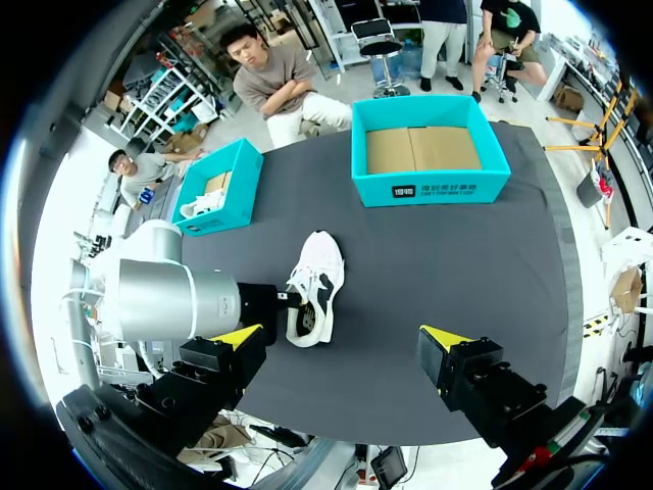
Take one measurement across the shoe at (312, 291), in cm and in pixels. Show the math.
Actual size ~ 28.1 cm
Edges: (301, 346), (326, 232)
Size in pixels = sqrt((326 - 301)**2 + (346 - 232)**2) = 117 px
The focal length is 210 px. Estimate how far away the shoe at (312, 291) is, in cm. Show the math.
Depth = focal length * actual size / size in pixels = 210 * 28.1 / 117 = 50.4 cm
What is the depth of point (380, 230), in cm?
54.7
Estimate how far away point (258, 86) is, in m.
0.911
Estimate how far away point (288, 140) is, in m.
1.204
